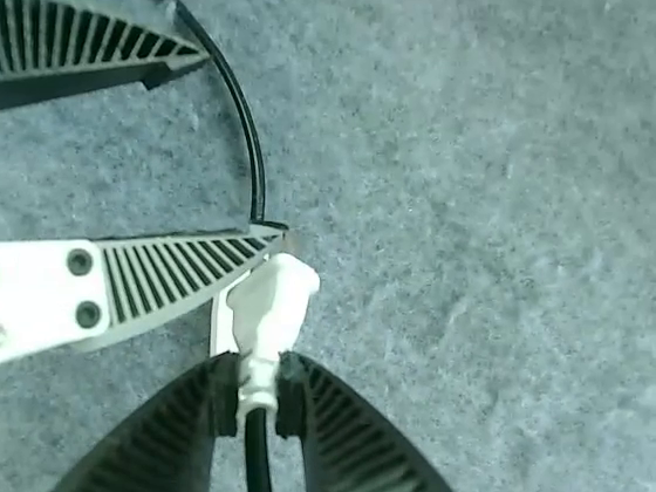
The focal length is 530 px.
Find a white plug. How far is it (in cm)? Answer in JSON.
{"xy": [287, 282], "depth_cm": 12.5}
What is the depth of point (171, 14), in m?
0.211
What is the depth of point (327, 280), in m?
0.210
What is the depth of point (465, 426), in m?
0.211
